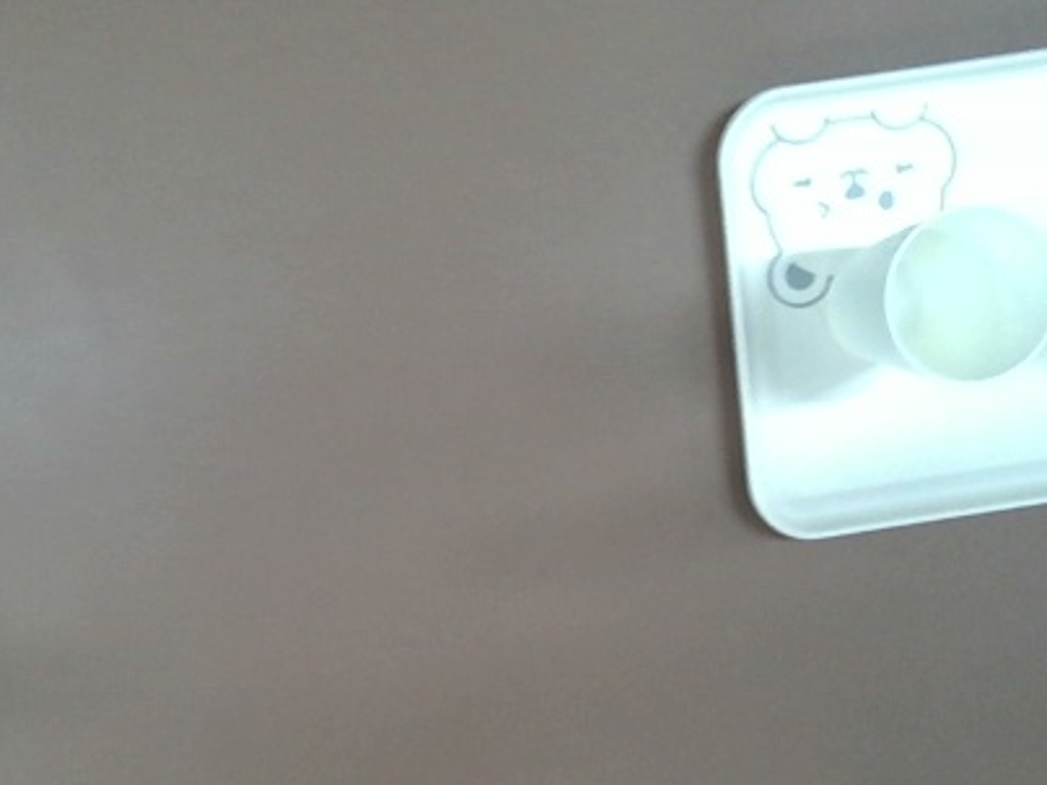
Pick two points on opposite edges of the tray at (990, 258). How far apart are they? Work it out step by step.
Actual size ~ 22.4 cm
Edges: (962, 64), (1027, 504)
Size in pixels = sqrt((1027 - 962)**2 + (504 - 64)**2) = 445 px
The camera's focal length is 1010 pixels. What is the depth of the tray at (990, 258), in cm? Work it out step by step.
Depth = focal length * actual size / size in pixels = 1010 * 22.4 / 445 = 50.8 cm
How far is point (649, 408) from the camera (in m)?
0.511
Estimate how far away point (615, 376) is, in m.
0.508
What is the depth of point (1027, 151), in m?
0.493
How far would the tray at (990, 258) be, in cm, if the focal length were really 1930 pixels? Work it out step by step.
Depth = focal length * actual size / size in pixels = 1930 * 22.4 / 445 = 97.2 cm
